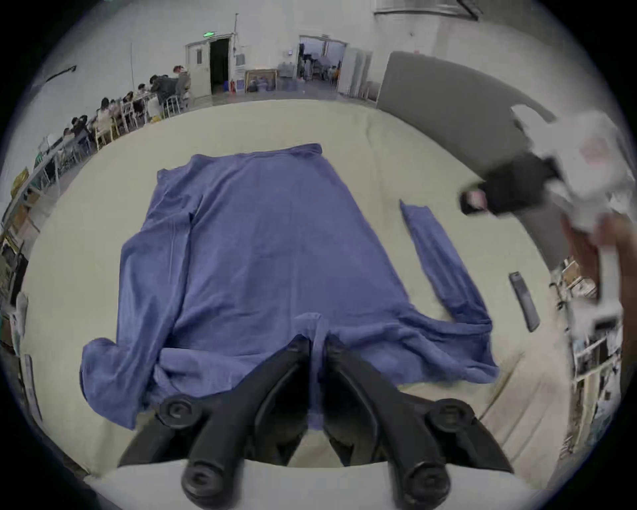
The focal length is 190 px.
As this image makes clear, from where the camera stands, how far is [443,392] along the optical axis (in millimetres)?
117

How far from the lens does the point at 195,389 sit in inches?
3.92

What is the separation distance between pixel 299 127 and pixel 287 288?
22.03 inches

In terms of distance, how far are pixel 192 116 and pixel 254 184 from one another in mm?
841

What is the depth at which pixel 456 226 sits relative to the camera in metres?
0.33

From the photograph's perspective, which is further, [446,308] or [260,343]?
[446,308]

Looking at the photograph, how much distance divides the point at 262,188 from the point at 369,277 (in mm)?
228

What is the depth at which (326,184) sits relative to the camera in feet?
1.09

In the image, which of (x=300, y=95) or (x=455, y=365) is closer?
(x=455, y=365)

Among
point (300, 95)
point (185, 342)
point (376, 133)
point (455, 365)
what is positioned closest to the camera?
point (455, 365)

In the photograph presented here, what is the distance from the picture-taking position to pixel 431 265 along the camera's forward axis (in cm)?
25.5

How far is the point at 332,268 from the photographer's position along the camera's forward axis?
228 mm

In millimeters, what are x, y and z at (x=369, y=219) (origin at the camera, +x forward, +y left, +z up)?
(291, -81, 57)

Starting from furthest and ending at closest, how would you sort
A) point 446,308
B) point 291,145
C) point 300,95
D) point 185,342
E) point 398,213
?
point 300,95
point 291,145
point 398,213
point 446,308
point 185,342

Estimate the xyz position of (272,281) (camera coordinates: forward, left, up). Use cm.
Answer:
(20.8, 5.2, -2.9)

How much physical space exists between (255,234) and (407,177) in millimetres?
387

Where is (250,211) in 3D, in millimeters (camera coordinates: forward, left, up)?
(267, 101, 67)

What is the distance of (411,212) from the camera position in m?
0.32

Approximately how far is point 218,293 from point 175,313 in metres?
0.06

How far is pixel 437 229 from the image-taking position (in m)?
0.30

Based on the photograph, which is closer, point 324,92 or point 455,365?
point 455,365

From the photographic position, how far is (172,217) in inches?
9.00

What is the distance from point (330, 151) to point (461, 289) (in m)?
0.41
